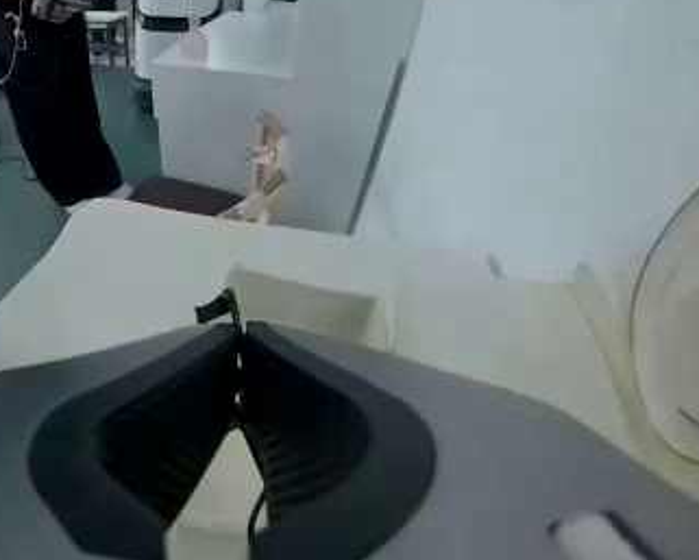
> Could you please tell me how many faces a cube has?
Six faces.
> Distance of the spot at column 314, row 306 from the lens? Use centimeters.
23.5 centimeters
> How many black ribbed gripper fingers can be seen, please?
Two fingers.
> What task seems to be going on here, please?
The gripper seems to be working over a pale surface, but the exact task isn't clear.
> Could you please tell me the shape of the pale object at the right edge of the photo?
It has a rounded, curved outline.
